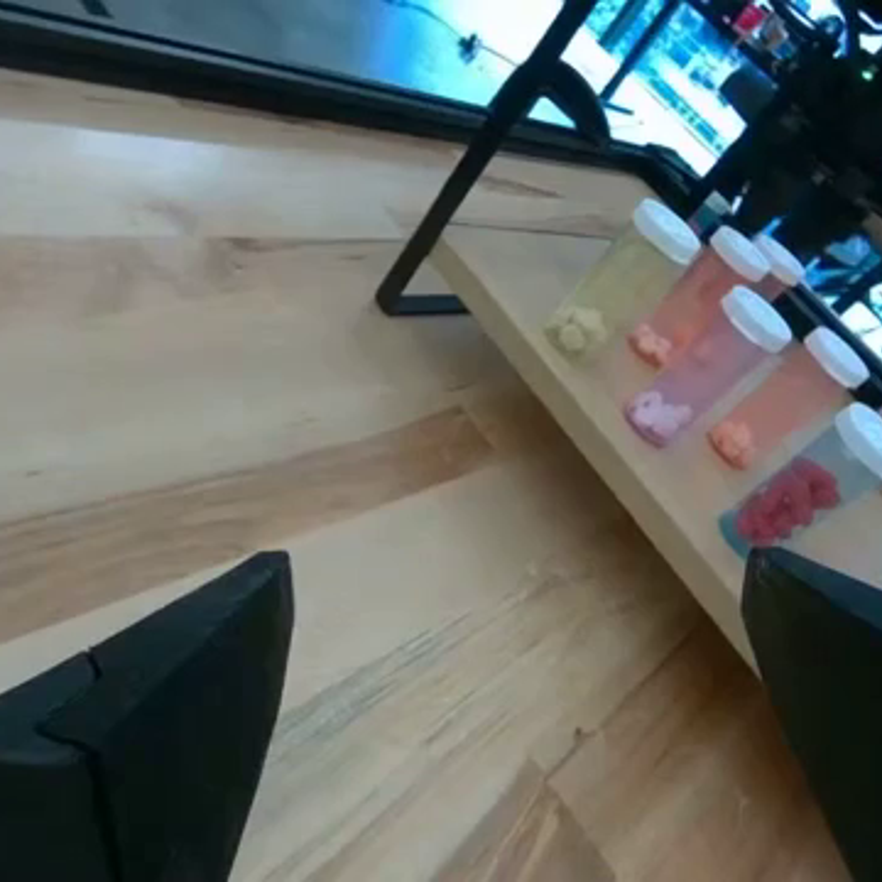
Would you say the pink bottle at (746, 339) is left or right of the gripper? Reply in plain English.
Answer: From what I can see, right.
How far is the pink bottle at (746, 339) beyond where the jaws currently end, along the gripper axis? Reply in plain English.
Answer: The pink bottle at (746, 339): 17.1 cm.
From the tips of the fingers, how far forward along the approach axis is the white cap at (866, 432)? Reply in plain English.
Answer: Approx. 14.6 cm.
Is the gripper currently to the right of the white cap at (866, 432), so that it must move left?
Answer: no
